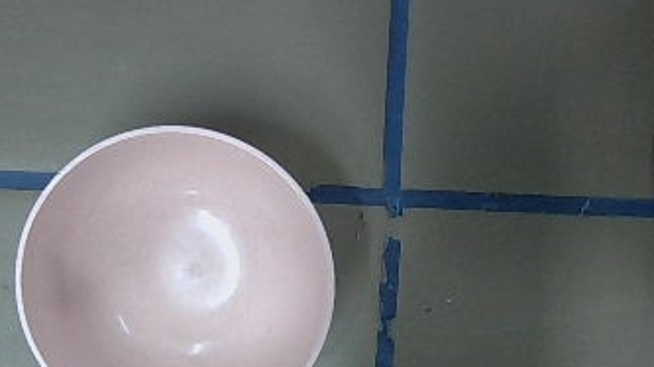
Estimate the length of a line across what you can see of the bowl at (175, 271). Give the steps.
Real size: about 15.1 cm
Opposite edges: (16, 282), (332, 282)
Size in the image = 332 - 16 = 316 px
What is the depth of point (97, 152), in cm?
42.8
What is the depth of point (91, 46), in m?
0.477
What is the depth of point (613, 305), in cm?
49.8
